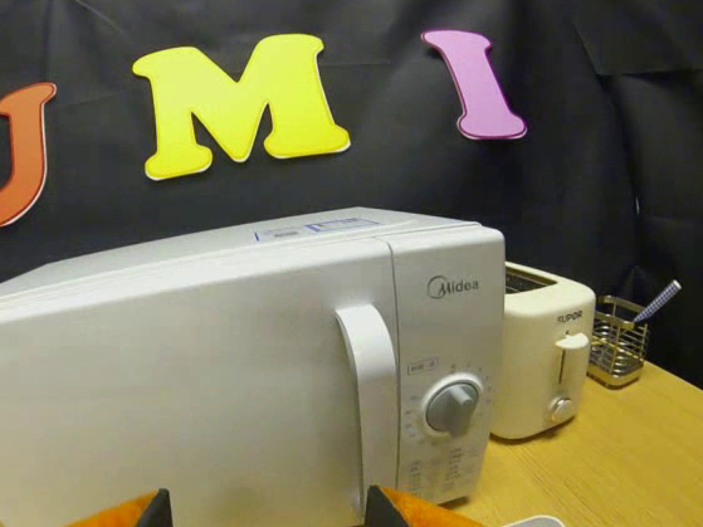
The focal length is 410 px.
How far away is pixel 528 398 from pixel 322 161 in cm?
52.8

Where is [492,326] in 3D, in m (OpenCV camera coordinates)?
(0.087, 0.040, 0.231)

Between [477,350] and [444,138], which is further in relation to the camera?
[444,138]

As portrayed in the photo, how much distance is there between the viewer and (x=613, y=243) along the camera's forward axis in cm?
82.6

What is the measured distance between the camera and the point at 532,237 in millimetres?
779

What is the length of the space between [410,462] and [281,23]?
801mm

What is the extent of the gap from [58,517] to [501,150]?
891 millimetres

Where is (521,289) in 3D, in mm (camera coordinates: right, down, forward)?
(182, 25, 401)

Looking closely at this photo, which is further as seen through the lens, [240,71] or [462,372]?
[240,71]

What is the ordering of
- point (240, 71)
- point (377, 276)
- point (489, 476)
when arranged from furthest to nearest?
point (240, 71) > point (489, 476) > point (377, 276)

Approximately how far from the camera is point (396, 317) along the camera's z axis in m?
0.211

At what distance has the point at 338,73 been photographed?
674 millimetres

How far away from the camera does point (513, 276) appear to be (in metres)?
0.429

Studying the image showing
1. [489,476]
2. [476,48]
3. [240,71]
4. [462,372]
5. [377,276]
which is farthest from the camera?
[476,48]

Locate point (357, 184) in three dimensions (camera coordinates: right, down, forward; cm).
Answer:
(1.5, -15.8, 69.6)

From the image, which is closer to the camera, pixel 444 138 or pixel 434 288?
pixel 434 288

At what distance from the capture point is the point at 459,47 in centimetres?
71.0

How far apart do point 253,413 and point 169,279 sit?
91 millimetres

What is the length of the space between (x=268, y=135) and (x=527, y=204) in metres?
0.522

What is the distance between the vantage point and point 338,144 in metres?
0.684

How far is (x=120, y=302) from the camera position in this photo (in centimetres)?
16.2

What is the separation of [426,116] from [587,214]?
437 millimetres

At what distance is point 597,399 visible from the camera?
392 millimetres
